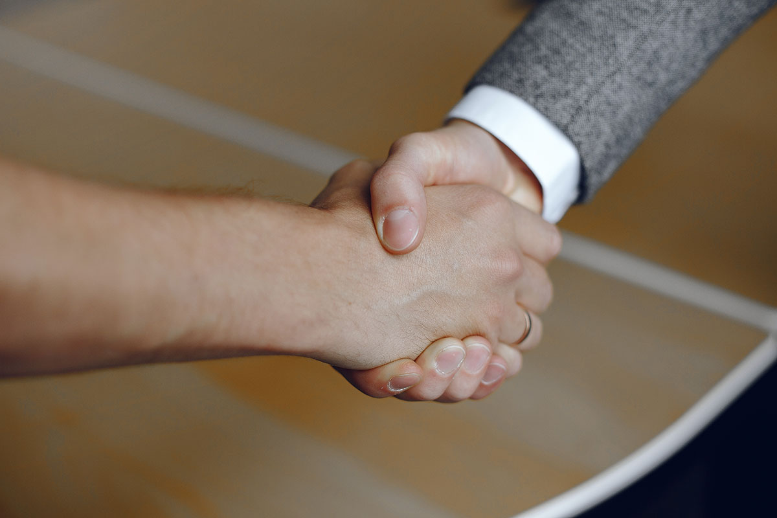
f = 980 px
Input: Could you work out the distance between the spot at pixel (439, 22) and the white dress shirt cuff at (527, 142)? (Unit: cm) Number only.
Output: 20.9
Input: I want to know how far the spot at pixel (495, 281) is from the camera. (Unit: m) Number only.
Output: 0.470
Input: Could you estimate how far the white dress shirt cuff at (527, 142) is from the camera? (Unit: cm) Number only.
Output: 51.6
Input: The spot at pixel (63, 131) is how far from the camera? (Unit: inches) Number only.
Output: 25.3
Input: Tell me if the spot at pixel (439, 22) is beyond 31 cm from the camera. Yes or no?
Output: yes
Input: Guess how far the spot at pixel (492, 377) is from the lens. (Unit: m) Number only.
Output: 0.469
